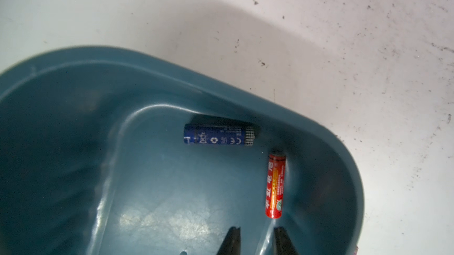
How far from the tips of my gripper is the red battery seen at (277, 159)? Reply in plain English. The gap is 5.7 centimetres.
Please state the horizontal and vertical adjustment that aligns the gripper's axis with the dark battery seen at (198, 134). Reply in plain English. Shift 3.8 centimetres to the left and 3.5 centimetres up.
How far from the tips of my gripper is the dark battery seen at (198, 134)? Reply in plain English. The gap is 6.9 centimetres.
